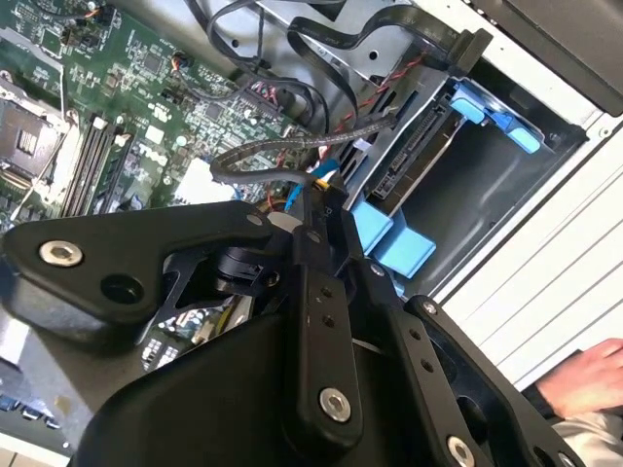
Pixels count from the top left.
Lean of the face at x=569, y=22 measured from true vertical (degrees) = 80°
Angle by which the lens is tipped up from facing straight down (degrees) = 29°
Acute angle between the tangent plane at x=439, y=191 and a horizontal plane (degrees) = 89°
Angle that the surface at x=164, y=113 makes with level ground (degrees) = 3°
